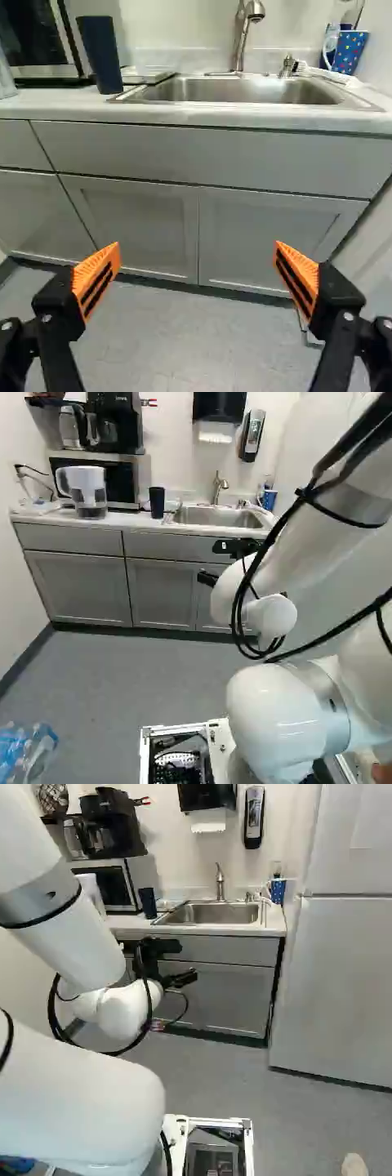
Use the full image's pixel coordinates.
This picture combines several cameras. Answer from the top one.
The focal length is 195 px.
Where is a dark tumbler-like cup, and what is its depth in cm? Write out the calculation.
Position in the image: (100, 55)
Edge pixels: (87, 57), (117, 52)
Apparent size = √((117 - 87)² + (57 - 52)²) = 30 px
True size ≈ 7.8 cm
Distance from the camera = focal length × true size / apparent size = 195 × 7.8 / 30 = 50.7 cm
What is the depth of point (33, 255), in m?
0.991
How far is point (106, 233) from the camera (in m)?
0.772
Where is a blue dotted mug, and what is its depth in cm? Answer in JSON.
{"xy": [349, 53], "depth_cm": 64.3}
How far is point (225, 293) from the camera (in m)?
1.005
